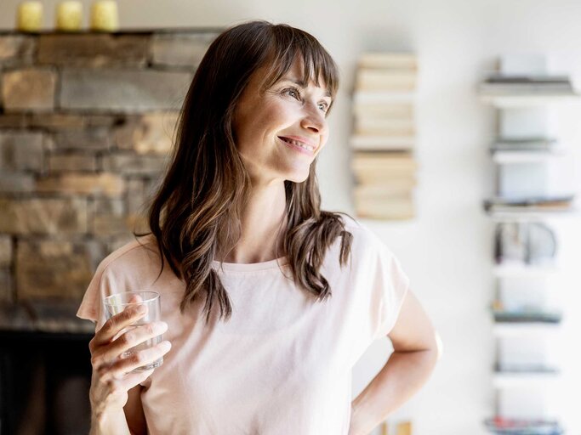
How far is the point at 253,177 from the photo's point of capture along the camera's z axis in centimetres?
134

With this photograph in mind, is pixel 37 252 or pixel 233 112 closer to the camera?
pixel 233 112

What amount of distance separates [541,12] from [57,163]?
75.7 inches

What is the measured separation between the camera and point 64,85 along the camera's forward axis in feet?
9.35

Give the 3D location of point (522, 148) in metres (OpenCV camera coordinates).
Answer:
(0.86, -0.26, 2.86)

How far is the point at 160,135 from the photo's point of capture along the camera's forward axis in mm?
2824

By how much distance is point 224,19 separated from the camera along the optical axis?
3002 mm

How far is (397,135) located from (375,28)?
1.43 ft

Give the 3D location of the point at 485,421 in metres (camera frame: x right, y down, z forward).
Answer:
(0.75, 0.79, 2.97)

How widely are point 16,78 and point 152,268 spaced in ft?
6.04

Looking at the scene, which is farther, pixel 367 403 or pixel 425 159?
pixel 425 159

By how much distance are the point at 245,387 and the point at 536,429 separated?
6.54ft

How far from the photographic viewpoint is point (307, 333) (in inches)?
50.9

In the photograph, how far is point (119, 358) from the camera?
1111 mm

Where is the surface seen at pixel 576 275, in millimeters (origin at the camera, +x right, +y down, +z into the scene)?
(1104, 225, 2967)

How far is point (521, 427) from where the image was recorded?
9.56 feet

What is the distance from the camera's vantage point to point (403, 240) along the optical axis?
3033mm

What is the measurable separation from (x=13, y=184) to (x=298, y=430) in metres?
2.03

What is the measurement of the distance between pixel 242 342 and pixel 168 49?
1765 mm

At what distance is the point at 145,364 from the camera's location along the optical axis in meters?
1.10
